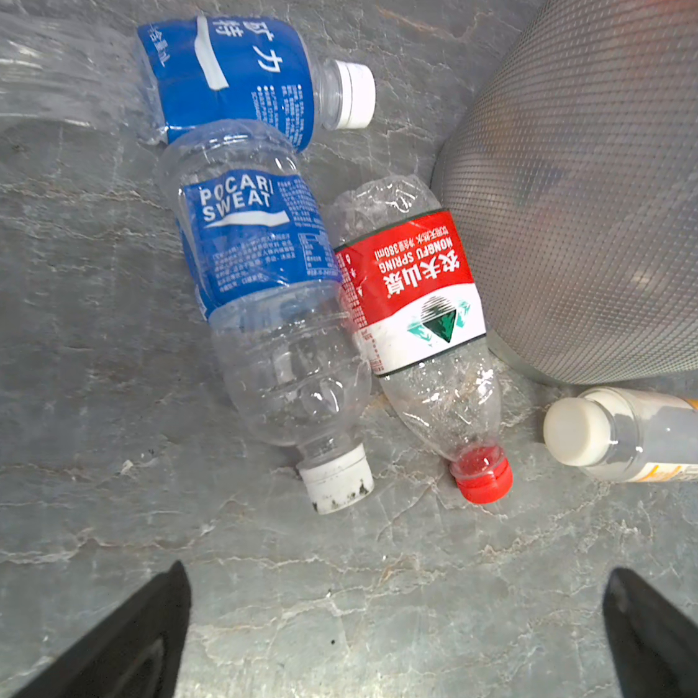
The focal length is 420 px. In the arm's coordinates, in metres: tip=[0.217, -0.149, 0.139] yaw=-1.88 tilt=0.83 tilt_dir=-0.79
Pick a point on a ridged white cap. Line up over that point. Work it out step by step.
Ridged white cap: pixel (359, 89)
Spot straight below the gripper: (262, 533)
Gap right in the image ≈ 0.028 m
Gap up in the image ≈ 0.215 m
Image right, in the arm's axes = (cos(yaw), sin(yaw)) = (cos(-1.88), sin(-1.88)) = (-0.304, -0.953)
Image up, in the arm's axes = (-sin(yaw), cos(yaw)) = (0.953, -0.304)
Move = gap right * image right + gap up * image up = 0.028 * (-0.304, -0.953) + 0.215 * (0.953, -0.304) = (0.196, -0.092) m
New position = tip + move = (0.217, -0.149) + (0.196, -0.092) = (0.413, -0.241) m
Length of the move = sqrt(0.196^2 + (-0.092)^2) = 0.217 m
Lined up before the move (within 0.02 m)? 0.217 >= 0.02, so no
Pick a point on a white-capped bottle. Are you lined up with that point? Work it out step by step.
White-capped bottle: pixel (632, 436)
Spot straight below the gripper: (262, 533)
Gap right in the image ≈ 0.205 m
Gap up in the image ≈ 0.045 m
Image right, in the arm's axes = (cos(yaw), sin(yaw)) = (cos(-1.88), sin(-1.88)) = (-0.304, -0.953)
Image up, in the arm's axes = (-sin(yaw), cos(yaw)) = (0.953, -0.304)
Move = gap right * image right + gap up * image up = 0.205 * (-0.304, -0.953) + 0.045 * (0.953, -0.304) = (-0.019, -0.209) m
New position = tip + move = (0.217, -0.149) + (-0.019, -0.209) = (0.198, -0.358) m
Length of the move = sqrt((-0.019)^2 + (-0.209)^2) = 0.210 m
Lined up (within 0.02 m)? 0.210 >= 0.02, so no
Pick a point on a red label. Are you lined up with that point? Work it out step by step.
Red label: pixel (408, 260)
Spot straight below the gripper: (262, 533)
Gap right in the image ≈ 0.052 m
Gap up in the image ≈ 0.122 m
Image right, in the arm's axes = (cos(yaw), sin(yaw)) = (cos(-1.88), sin(-1.88)) = (-0.304, -0.953)
Image up, in the arm's axes = (-sin(yaw), cos(yaw)) = (0.953, -0.304)
Move = gap right * image right + gap up * image up = 0.052 * (-0.304, -0.953) + 0.122 * (0.953, -0.304) = (0.100, -0.087) m
New position = tip + move = (0.217, -0.149) + (0.100, -0.087) = (0.317, -0.236) m
Length of the move = sqrt(0.100^2 + (-0.087)^2) = 0.133 m
Lined up (within 0.02 m)? 0.133 >= 0.02, so no
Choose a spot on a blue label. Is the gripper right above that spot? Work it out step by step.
Blue label: pixel (230, 68)
Spot straight below the gripper: (262, 533)
Gap right in the image ≈ -0.038 m
Gap up in the image ≈ 0.186 m
Image right, in the arm's axes = (cos(yaw), sin(yaw)) = (cos(-1.88), sin(-1.88)) = (-0.304, -0.953)
Image up, in the arm's axes = (-sin(yaw), cos(yaw)) = (0.953, -0.304)
Move = gap right * image right + gap up * image up = -0.038 * (-0.304, -0.953) + 0.186 * (0.953, -0.304) = (0.189, -0.020) m
New position = tip + move = (0.217, -0.149) + (0.189, -0.020) = (0.406, -0.169) m
Length of the move = sqrt(0.189^2 + (-0.020)^2) = 0.190 m
Lined up (within 0.02 m)? 0.190 >= 0.02, so no
